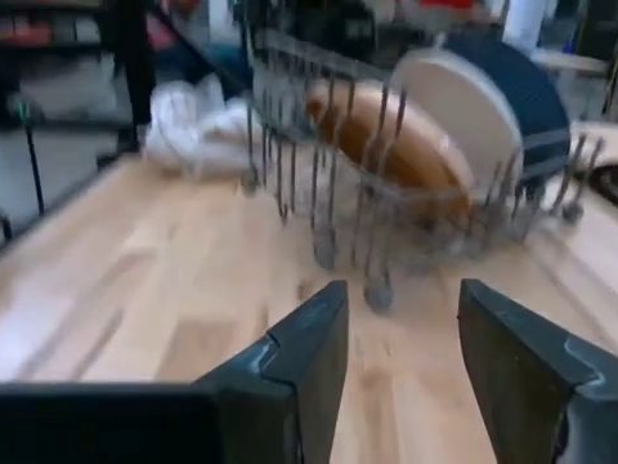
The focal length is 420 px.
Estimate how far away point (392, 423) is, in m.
0.249
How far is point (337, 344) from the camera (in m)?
0.077
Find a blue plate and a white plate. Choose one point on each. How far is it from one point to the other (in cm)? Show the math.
Blue plate: at (524, 83), depth ≈ 46.2 cm
White plate: at (452, 90), depth ≈ 43.4 cm
Offset across the image ≈ 8.8 cm
Depth offset = 46.2 - 43.4 = 2.8 cm
Total distance = √(offset across the image² + depth offset²) = √(8.8² + 2.8²) = 9.2 cm
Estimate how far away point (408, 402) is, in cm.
26.4
